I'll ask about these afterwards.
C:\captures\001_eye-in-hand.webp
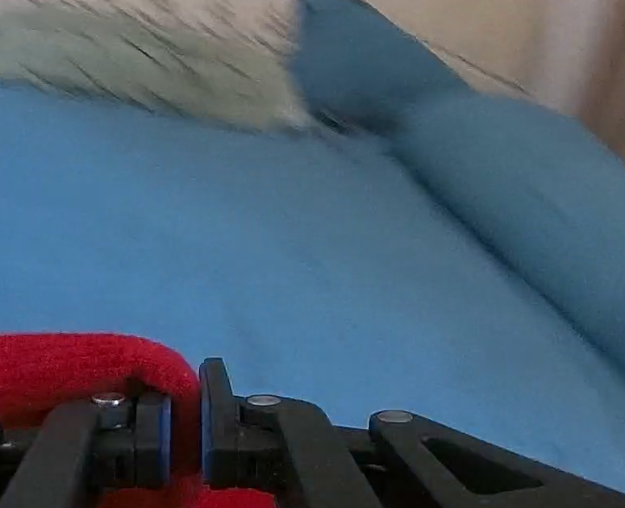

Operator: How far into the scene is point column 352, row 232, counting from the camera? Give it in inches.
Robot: ~34.0 inches
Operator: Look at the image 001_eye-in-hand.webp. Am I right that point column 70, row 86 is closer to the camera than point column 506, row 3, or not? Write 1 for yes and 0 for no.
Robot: 1
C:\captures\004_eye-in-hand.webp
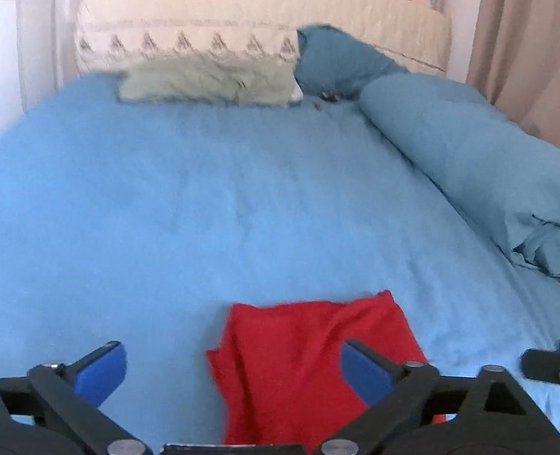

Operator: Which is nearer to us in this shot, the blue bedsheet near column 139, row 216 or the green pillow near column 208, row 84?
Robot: the blue bedsheet
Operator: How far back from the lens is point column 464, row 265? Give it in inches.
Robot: ~23.1 inches
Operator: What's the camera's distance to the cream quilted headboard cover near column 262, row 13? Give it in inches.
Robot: ~58.8 inches
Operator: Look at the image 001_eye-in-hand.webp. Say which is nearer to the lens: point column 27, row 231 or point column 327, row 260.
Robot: point column 27, row 231
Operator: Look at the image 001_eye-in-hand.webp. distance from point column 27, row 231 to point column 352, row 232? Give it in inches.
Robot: ~18.3 inches
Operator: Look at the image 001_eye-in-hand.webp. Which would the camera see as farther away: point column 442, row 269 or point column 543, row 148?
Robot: point column 543, row 148
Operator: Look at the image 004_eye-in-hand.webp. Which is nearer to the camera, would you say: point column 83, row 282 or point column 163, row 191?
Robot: point column 83, row 282
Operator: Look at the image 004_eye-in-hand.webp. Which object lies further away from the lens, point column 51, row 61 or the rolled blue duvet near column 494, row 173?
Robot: point column 51, row 61
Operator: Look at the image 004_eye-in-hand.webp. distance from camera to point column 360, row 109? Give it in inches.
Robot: ~54.2 inches
